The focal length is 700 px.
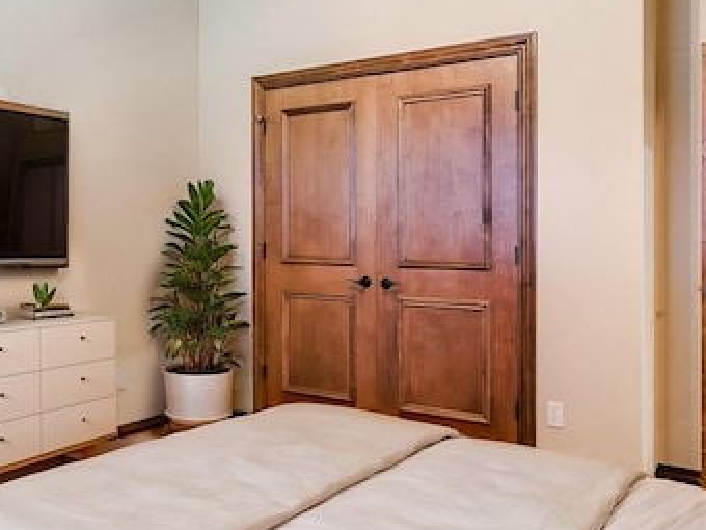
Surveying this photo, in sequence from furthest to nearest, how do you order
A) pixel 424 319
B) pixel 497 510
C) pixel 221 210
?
1. pixel 221 210
2. pixel 424 319
3. pixel 497 510

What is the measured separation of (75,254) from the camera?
12.7ft

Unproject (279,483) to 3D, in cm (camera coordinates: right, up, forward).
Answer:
(-19, -55, 179)

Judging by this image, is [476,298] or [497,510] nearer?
[497,510]

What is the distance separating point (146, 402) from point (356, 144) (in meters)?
2.04

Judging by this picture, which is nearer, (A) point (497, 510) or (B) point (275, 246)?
(A) point (497, 510)

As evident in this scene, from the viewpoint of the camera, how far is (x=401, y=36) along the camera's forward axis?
3.78 m

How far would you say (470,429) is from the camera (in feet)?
12.0

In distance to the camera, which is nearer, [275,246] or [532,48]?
[532,48]

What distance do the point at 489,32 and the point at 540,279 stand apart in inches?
50.1

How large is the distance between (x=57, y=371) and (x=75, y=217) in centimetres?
96

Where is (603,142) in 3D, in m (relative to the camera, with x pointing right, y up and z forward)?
(1.16, 0.57, 3.22)

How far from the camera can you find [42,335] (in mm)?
3223

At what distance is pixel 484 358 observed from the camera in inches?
142

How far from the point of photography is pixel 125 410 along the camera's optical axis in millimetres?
4209

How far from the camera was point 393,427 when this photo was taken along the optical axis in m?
2.34

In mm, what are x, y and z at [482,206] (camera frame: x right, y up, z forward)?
(666, 301, 3577)

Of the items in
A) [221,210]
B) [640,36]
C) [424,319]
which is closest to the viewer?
[640,36]

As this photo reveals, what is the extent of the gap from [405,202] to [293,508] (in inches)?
93.8

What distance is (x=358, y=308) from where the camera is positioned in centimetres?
401

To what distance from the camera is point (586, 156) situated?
3.27 meters

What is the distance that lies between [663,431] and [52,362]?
2.91 meters

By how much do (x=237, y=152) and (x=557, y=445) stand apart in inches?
101
